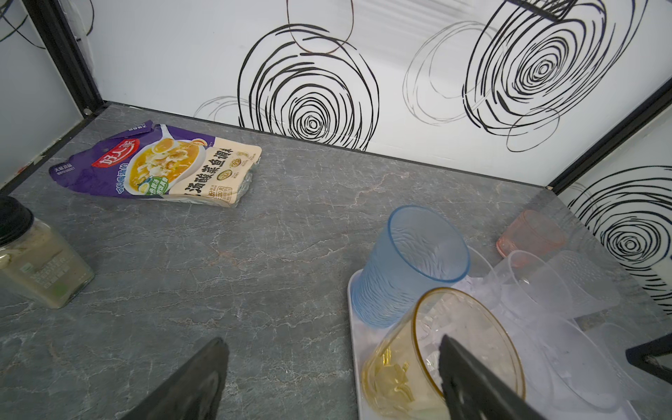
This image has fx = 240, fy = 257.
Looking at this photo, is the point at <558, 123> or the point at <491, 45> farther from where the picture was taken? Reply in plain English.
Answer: That would be the point at <558, 123>.
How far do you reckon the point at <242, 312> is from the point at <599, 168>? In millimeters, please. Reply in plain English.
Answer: Roughly 944 millimeters.
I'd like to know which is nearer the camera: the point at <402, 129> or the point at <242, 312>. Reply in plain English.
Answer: It's the point at <242, 312>.
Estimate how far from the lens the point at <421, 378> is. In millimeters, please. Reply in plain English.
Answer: It's 151 millimeters away.
